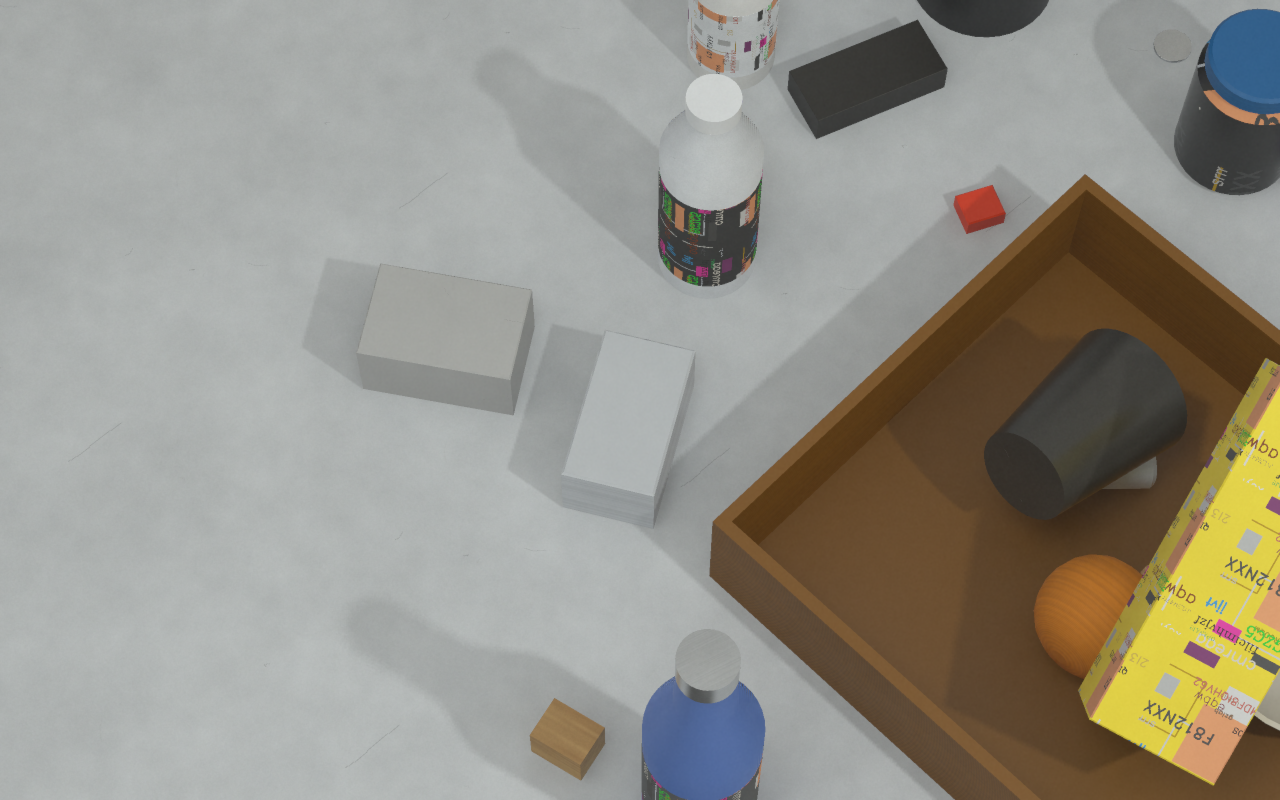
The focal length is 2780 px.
### Report the depth value at the block located at (x=628, y=429). Roughly is fine.
1.5 metres.

### Could you check if the cup located at (x=1086, y=425) is closer to the camera than 1 metre? Yes or no?
No

### Compared with the bottle located at (x=703, y=727), is the surface at (x=27, y=82) closer to the camera? Yes or no?
No

### Say the depth of the surface at (x=671, y=183). Roughly is fine.
The surface at (x=671, y=183) sits about 1.5 metres away.

### What depth would a depth sensor at the camera report for the surface at (x=698, y=330)? Roughly is fine.
Looks like 1.6 metres.

### Work out how far the surface at (x=1194, y=618) is from the camera's viewpoint. Roughly is fine.
The camera is 1.4 metres from the surface at (x=1194, y=618).

### How far is the bottle located at (x=703, y=727) to the cup located at (x=1086, y=425)? Roughly is fine.
Best guess: 0.3 metres.

